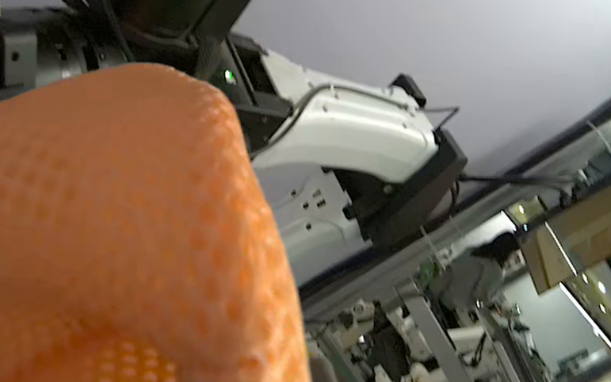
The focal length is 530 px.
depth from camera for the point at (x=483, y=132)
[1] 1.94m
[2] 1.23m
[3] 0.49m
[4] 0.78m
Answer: [4] 0.78m
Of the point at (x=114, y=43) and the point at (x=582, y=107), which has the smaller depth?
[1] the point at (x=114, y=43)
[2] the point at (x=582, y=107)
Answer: [1] the point at (x=114, y=43)
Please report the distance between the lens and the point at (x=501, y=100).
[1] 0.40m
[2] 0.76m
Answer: [2] 0.76m
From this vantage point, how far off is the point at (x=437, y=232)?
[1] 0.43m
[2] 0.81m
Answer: [2] 0.81m
